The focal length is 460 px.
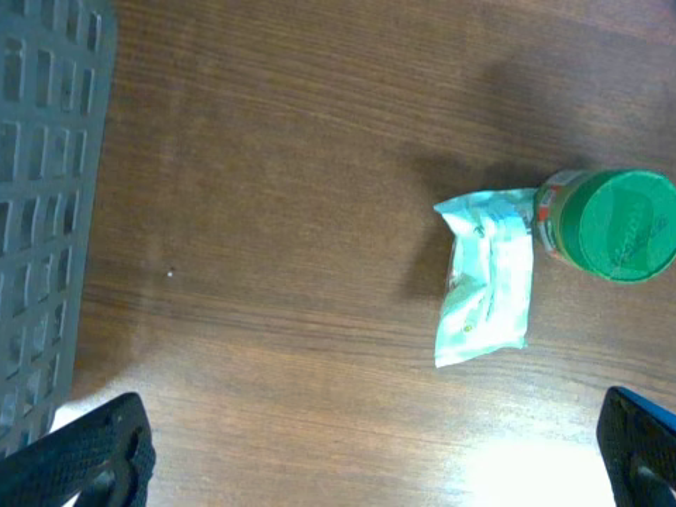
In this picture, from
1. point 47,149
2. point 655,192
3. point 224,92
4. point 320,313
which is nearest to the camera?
point 655,192

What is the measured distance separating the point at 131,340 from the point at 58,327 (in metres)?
0.05

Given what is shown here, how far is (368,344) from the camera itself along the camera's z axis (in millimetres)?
358

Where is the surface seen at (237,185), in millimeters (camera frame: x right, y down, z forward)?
(-72, -50, 341)

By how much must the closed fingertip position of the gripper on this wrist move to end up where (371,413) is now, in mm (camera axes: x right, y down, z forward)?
(20, 95, 273)

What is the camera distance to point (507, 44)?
12.42 inches

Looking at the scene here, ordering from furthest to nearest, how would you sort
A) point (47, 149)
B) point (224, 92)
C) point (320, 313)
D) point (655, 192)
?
point (320, 313) > point (224, 92) > point (47, 149) > point (655, 192)

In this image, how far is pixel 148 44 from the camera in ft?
1.07

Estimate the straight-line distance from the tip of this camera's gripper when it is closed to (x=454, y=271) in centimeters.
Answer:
22.9

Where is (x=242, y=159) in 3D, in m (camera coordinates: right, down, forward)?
(-0.068, -0.068, 0.338)

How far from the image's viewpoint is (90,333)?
1.199 feet

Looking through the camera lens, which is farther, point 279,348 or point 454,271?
point 279,348

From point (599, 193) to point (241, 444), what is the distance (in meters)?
0.32

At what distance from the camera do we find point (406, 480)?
14.86 inches

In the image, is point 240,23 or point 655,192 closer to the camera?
point 655,192

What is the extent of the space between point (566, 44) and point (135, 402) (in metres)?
0.35

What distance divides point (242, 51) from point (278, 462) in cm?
31.7

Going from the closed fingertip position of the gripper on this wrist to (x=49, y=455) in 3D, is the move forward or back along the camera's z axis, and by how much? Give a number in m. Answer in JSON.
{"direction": "back", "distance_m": 0.021}

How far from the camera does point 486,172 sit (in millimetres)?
331

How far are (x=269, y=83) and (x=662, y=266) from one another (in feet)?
0.93

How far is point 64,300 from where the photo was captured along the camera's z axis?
334mm

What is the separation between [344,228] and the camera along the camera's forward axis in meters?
0.34

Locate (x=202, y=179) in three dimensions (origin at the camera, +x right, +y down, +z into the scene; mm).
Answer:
(-98, -54, 341)

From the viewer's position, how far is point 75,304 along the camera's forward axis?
0.35m

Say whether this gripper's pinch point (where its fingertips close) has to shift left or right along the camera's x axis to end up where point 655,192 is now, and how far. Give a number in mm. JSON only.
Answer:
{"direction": "right", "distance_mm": 175}

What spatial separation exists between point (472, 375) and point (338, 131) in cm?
21.6

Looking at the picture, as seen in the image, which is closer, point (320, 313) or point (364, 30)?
point (364, 30)
